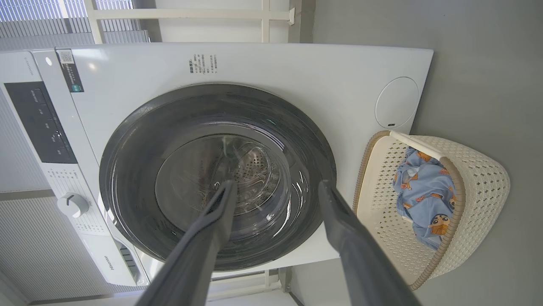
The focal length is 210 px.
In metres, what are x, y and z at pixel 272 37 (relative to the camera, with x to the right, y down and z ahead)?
(0.015, -0.605, 1.097)

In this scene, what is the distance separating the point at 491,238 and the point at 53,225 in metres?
1.83

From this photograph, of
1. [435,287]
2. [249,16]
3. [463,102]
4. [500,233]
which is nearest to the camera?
[500,233]

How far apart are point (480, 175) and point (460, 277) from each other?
0.839ft

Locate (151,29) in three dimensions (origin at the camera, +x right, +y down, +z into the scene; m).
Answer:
(-0.578, -0.605, 1.005)

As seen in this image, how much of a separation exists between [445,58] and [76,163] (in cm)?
73.1

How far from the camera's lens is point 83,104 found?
1.085 feet

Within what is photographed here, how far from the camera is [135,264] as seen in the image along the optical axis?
1.615 feet

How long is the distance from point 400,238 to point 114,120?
633mm

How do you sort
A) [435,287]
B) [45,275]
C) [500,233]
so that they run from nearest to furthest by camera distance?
[500,233] < [435,287] < [45,275]

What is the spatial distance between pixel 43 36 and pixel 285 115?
1510 millimetres

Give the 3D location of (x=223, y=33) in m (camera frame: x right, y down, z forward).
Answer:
(-0.234, -0.603, 1.051)

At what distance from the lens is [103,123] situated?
34.9cm

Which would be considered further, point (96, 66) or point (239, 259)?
point (239, 259)

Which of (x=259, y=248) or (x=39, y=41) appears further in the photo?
(x=39, y=41)

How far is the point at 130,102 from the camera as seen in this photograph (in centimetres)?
34.4

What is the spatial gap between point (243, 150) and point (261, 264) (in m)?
0.29

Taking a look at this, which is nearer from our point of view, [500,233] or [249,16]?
[500,233]

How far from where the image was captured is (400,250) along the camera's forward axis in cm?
45.6

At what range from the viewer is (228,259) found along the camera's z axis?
20.24 inches

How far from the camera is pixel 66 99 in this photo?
0.32 meters

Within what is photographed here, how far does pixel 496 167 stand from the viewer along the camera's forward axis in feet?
1.04

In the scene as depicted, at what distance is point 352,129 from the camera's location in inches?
17.57
